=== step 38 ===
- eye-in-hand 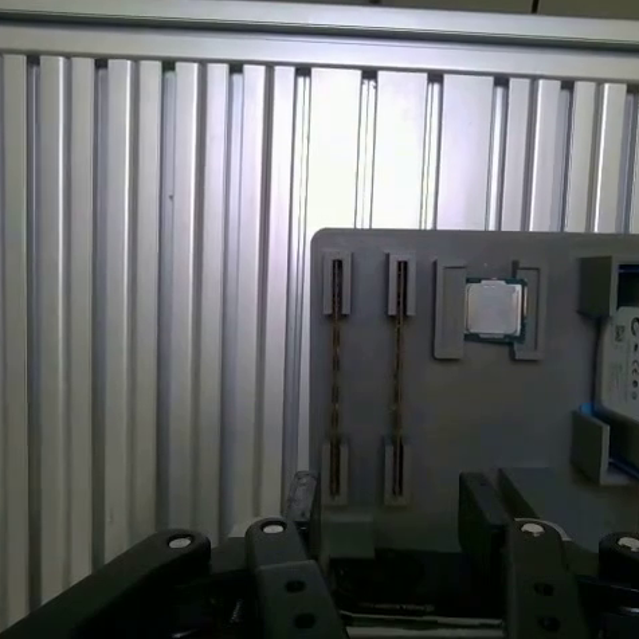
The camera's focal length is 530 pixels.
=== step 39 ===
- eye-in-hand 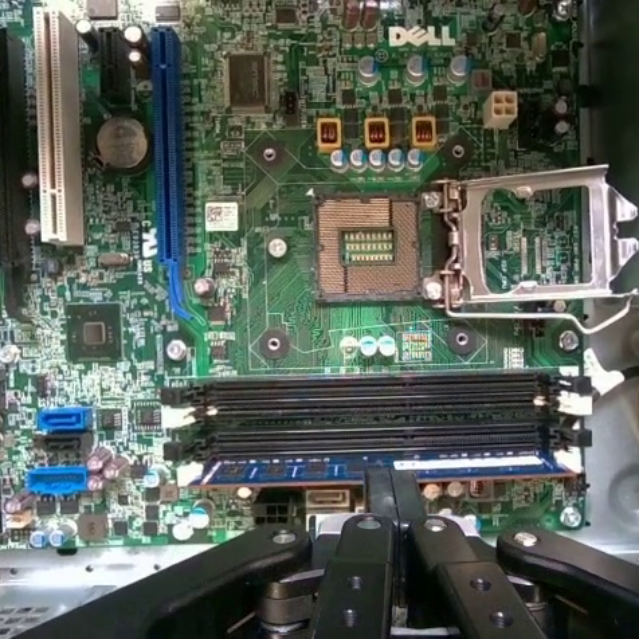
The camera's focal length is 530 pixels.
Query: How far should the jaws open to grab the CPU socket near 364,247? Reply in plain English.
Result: Approximately 1.6 inches.
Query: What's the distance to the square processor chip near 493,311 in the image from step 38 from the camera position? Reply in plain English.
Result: About 12.0 inches.
